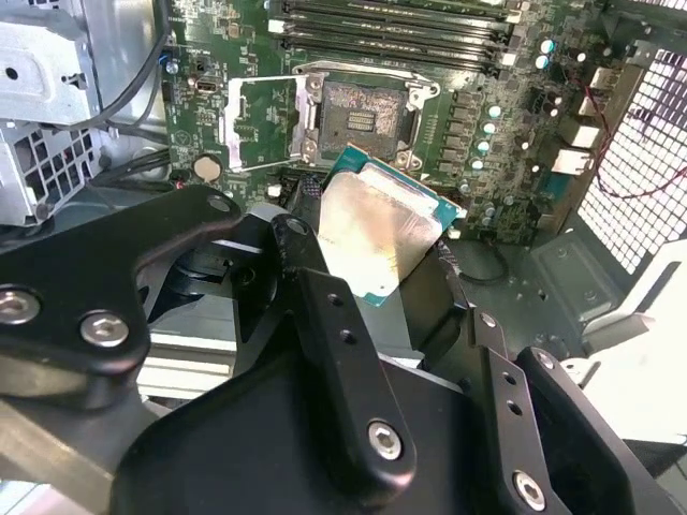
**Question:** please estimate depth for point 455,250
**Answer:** Around 35.7 cm.

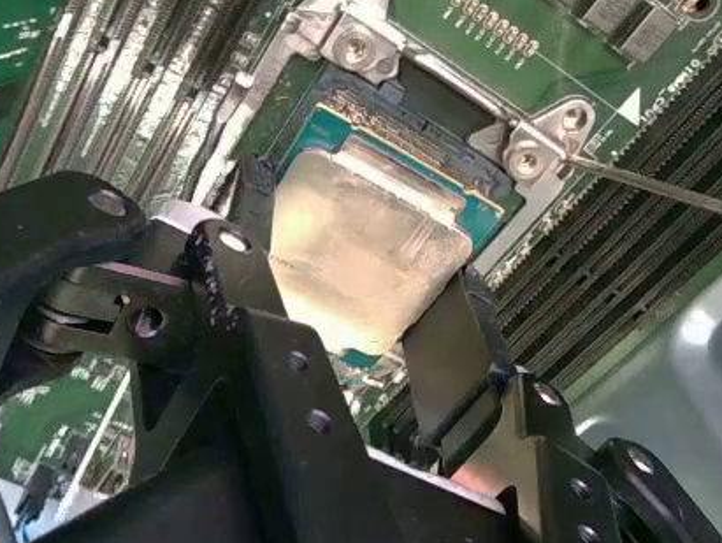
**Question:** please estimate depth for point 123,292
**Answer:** Around 10.0 cm.

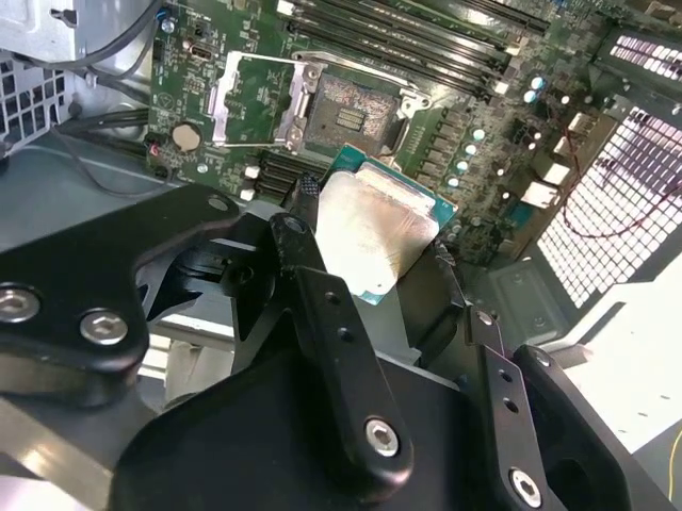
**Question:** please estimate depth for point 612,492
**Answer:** Around 8.0 cm.

